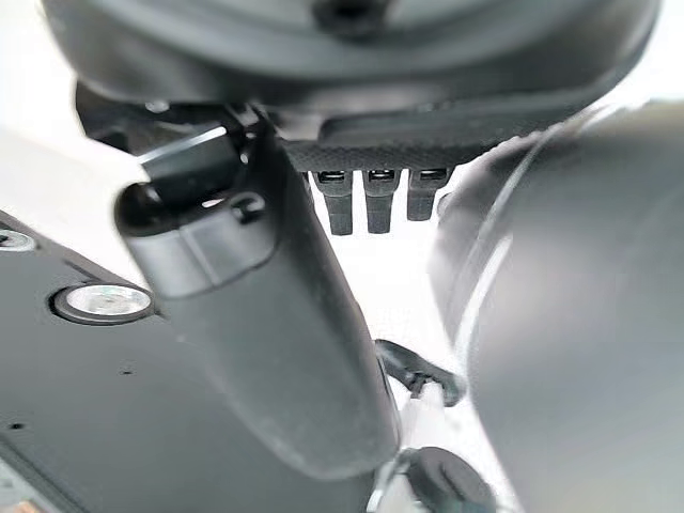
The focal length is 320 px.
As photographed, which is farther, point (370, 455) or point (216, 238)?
point (370, 455)

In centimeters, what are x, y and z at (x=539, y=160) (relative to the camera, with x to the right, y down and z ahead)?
(5.6, -3.0, 9.2)

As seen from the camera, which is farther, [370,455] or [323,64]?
[370,455]

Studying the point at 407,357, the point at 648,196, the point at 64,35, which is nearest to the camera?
the point at 64,35

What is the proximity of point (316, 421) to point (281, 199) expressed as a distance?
0.170 feet

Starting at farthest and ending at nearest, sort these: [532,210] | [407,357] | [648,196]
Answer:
1. [407,357]
2. [532,210]
3. [648,196]

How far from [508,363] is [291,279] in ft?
0.20

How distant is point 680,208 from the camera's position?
0.06m

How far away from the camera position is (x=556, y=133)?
8.9 cm

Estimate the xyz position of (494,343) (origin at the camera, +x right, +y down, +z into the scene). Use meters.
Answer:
(0.041, 0.021, 0.087)

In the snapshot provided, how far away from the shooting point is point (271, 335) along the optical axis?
0.06 meters

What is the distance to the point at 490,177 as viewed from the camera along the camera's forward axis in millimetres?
108

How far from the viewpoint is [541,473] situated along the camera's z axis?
7.0 cm

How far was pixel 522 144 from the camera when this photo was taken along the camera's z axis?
0.10 meters

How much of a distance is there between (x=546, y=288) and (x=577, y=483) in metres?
0.04

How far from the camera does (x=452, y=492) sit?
29.2 cm

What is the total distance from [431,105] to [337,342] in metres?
0.05

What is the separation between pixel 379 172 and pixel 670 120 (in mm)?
87

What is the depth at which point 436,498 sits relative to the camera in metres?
0.29

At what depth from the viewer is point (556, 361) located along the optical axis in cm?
6.9

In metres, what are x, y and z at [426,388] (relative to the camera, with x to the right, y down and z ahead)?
(0.148, 0.211, 0.555)
